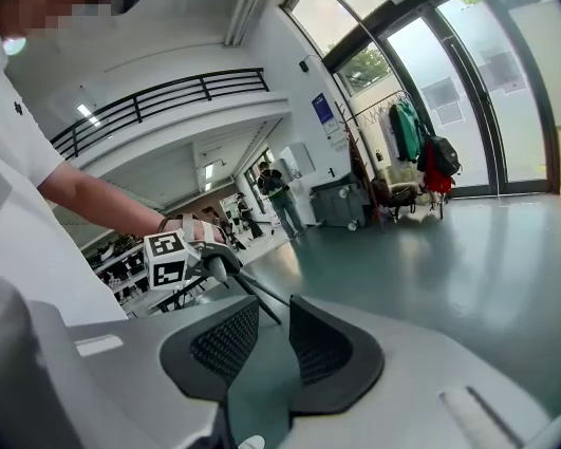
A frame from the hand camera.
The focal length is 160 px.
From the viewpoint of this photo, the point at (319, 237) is 2.67 m away.
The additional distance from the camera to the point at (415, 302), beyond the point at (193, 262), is 0.56 m.
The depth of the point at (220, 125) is 2.24 m.
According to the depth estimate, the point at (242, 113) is 2.38 m from the camera.
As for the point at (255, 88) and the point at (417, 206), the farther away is the point at (255, 88).
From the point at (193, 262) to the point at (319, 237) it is 2.54 m.
